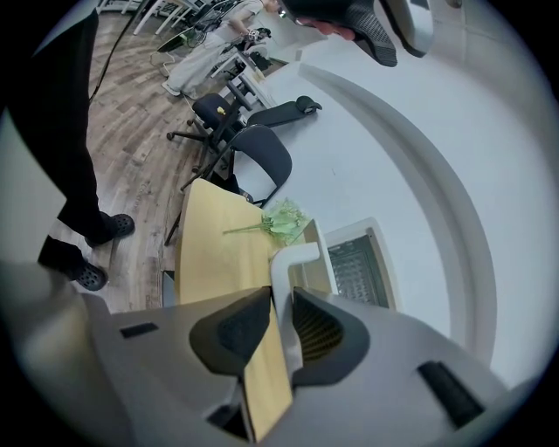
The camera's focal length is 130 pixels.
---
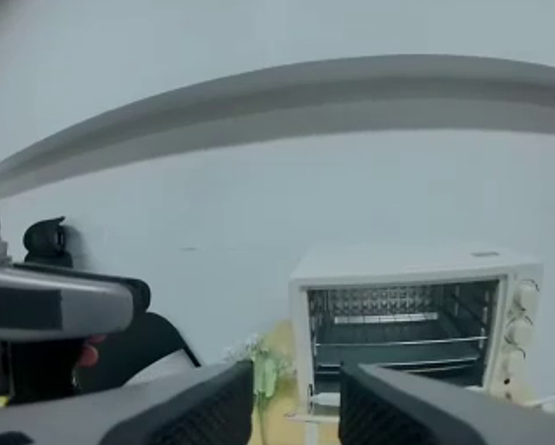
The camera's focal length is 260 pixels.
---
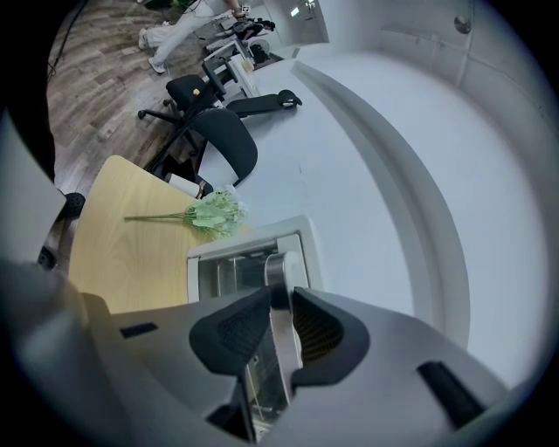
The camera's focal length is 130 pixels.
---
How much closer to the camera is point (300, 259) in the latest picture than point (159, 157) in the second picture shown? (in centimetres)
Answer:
77.2 centimetres.
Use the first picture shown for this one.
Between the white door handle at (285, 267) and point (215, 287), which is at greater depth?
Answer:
Point (215, 287).
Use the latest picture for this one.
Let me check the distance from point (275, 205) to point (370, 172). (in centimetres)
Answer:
51.7 centimetres.
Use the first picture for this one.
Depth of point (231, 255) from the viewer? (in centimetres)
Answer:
25.3 centimetres.
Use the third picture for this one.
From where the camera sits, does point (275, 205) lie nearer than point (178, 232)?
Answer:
No.
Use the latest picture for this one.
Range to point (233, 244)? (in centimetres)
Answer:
20.6 centimetres.
